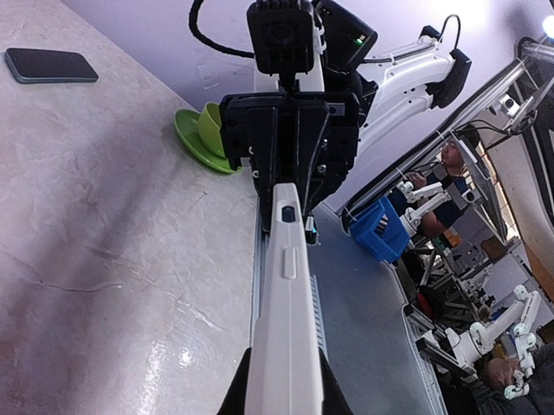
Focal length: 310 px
In gripper-forward terms, how far away is the black phone located at x=31, y=65 from the tips, in centimetres? Answer: The black phone located at x=31, y=65 lies ahead of the gripper tips, along the gripper axis, by 25.6cm.
On which side, left or right, of the fingers is the black phone located at x=31, y=65? Answer: The black phone located at x=31, y=65 lies to the gripper's left.
Looking through the gripper camera, what's the vertical distance between the gripper's aim line and the black phone located at x=31, y=65, in centimetres? Answer: In the end effector frame, the vertical misalignment between the approach axis and the black phone located at x=31, y=65 is 13.1cm up.
